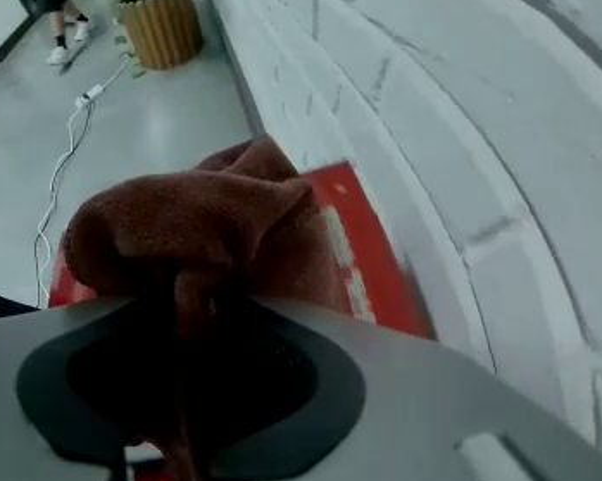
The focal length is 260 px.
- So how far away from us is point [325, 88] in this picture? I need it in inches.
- 10.1 in.
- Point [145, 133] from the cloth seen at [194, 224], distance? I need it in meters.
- 0.981 m.
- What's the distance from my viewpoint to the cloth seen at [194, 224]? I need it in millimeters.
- 88 mm.
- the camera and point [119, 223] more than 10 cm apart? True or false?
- False.
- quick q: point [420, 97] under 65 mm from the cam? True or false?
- False.
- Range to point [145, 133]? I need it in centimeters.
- 80.6 cm.
